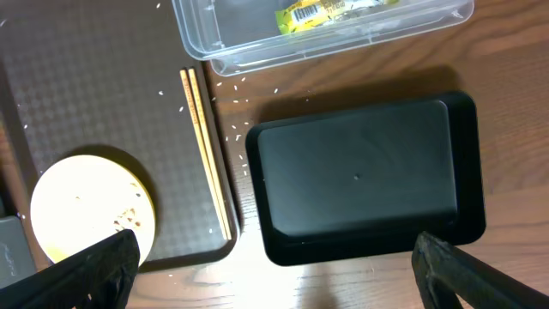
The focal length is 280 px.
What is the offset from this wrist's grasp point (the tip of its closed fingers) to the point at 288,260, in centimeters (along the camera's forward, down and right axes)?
(27.7, 10.9, 2.3)

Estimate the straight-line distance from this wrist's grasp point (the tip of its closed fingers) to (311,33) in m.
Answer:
0.257

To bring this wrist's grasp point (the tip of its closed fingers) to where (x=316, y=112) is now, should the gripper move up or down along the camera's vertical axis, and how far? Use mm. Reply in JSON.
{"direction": "up", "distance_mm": 89}

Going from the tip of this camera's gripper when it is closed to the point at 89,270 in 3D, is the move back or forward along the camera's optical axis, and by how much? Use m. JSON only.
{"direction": "back", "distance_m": 0.023}

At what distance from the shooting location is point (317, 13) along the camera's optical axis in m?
0.311

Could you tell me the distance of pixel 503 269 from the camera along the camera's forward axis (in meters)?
0.374

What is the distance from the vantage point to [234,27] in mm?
358

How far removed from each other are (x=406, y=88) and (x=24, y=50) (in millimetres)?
522

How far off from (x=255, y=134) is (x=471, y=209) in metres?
0.288

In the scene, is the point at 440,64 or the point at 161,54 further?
the point at 161,54

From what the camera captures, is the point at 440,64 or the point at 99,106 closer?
the point at 440,64

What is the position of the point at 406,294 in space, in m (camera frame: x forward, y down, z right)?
(0.390, 0.200, 0.190)

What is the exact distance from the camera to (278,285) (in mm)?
403

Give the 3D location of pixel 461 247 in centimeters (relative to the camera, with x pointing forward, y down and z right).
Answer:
(37.4, 12.8, 25.8)

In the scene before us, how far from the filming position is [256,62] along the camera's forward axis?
362mm

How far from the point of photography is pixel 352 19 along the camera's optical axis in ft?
0.952

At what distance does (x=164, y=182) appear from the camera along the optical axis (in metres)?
0.395

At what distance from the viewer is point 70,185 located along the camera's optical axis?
1.310 feet

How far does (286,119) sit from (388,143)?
0.137 m

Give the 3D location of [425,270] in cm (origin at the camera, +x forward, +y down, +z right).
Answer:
(8.8, 3.7, 4.9)

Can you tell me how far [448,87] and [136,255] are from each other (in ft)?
1.273

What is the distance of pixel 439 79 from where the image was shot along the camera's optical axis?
348mm

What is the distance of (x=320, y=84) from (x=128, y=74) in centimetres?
26.1

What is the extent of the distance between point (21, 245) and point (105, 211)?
151mm
